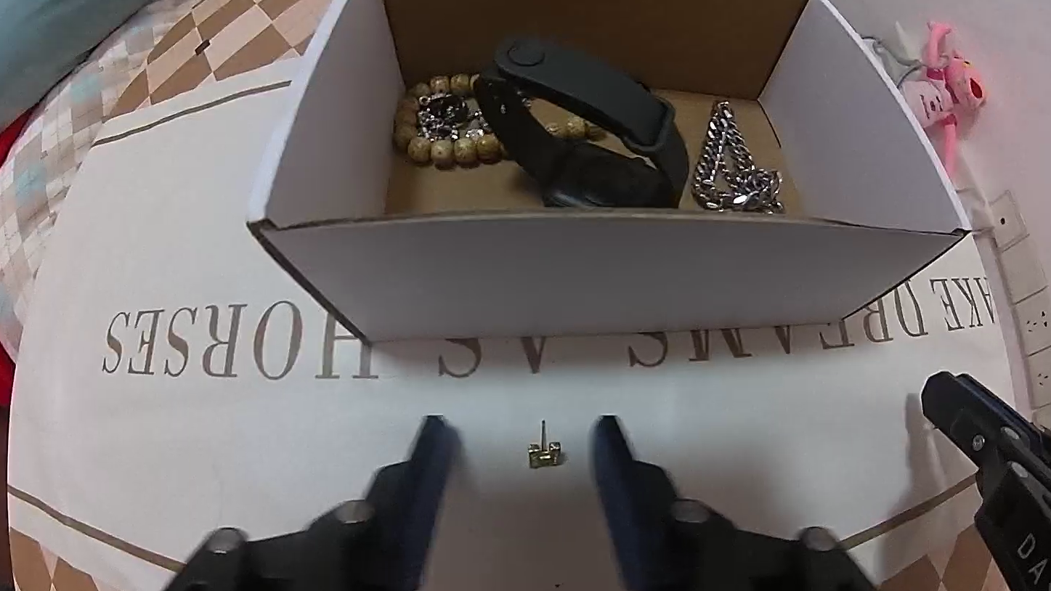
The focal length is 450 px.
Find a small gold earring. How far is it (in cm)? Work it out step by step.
Location: (543, 454)
Edges: (542, 421), (547, 467)
Span in pixels = sqrt((547 - 542)^2 + (467 - 421)^2) = 46 px
True span ≈ 1.4 cm
Depth = focal length * true span / span in pixels = 450 * 1.4 / 46 = 13.7 cm
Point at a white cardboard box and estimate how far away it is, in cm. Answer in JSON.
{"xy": [589, 282], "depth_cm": 10.2}
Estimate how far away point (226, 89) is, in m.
0.19
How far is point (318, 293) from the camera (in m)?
0.10
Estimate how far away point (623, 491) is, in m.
0.09
